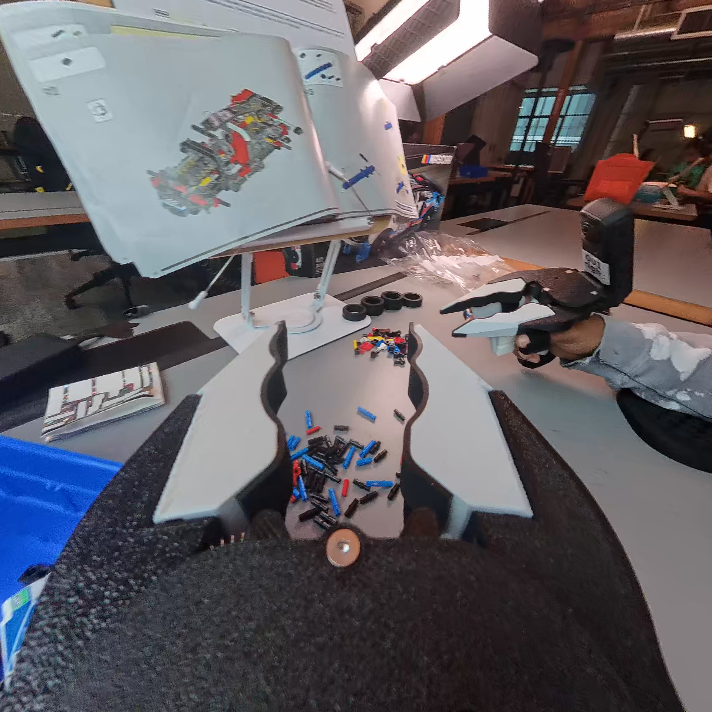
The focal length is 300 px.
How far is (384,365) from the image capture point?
0.421 metres

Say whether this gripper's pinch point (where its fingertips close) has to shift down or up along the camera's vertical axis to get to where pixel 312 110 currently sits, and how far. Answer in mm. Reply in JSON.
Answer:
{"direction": "up", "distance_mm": 286}

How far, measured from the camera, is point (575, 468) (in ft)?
0.965

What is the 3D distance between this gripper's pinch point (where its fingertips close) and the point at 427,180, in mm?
709

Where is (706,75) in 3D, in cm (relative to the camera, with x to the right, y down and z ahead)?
(493.9, -395.6, 421.2)

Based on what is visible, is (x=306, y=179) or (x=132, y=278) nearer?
(x=306, y=179)

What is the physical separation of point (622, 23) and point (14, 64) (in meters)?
7.558

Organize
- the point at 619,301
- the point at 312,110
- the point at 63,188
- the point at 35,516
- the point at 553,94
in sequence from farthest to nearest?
the point at 553,94 → the point at 63,188 → the point at 312,110 → the point at 619,301 → the point at 35,516

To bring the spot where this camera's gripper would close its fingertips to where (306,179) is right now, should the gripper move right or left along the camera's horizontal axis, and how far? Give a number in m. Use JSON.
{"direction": "left", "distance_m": 0.056}

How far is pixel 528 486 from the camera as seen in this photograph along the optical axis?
6.6cm

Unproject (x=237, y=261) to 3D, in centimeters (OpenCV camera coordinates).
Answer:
(-86.5, -69.4, 218.8)

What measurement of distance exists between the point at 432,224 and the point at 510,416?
811 millimetres

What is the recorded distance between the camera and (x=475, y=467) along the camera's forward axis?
0.070m

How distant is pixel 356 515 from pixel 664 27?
25.080 ft

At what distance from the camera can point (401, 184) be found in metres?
0.520

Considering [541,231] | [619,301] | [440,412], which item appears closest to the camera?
[440,412]

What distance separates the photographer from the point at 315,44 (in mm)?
353

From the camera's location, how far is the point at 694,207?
2264 mm

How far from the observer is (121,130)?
269 mm

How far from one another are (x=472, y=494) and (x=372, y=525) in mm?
207

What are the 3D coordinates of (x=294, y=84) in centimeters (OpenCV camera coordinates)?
(-6.9, -30.5, 33.6)

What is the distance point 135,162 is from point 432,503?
369 millimetres

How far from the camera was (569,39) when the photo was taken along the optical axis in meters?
3.111

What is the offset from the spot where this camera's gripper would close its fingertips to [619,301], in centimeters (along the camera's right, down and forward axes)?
(28.5, -4.5, 17.1)

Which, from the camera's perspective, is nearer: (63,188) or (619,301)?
(619,301)

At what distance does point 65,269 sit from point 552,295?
3.464 meters

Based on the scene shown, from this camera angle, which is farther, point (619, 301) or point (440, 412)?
point (619, 301)
